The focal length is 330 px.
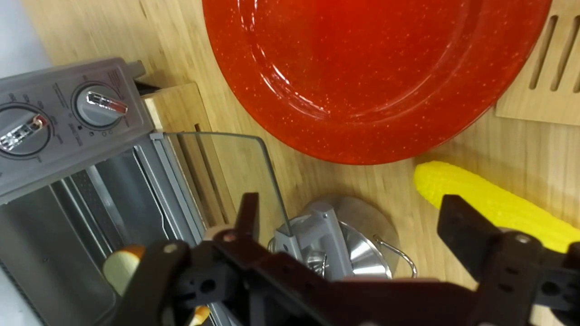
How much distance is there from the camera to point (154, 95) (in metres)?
0.346

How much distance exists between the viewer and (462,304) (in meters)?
0.086

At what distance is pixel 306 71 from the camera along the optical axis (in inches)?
12.12

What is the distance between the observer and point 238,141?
1.289 feet

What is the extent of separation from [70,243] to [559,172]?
2.019 feet

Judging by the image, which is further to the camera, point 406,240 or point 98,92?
point 406,240

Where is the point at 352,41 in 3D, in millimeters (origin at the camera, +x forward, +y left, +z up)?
(276, -52, 103)

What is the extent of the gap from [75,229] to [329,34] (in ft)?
1.602

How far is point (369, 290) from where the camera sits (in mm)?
91

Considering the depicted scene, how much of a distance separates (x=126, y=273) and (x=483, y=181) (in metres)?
0.399

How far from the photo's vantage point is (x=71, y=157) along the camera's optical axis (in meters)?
0.288

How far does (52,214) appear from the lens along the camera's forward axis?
0.502 meters

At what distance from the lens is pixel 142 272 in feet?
0.311

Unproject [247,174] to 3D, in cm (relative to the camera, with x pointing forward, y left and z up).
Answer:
(40.8, 5.2, -1.2)

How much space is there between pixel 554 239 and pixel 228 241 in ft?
0.804

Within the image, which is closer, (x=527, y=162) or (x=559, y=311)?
(x=559, y=311)

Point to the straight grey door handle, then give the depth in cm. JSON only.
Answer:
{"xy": [336, 240], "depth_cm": 28.7}

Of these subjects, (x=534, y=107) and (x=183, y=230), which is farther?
(x=183, y=230)
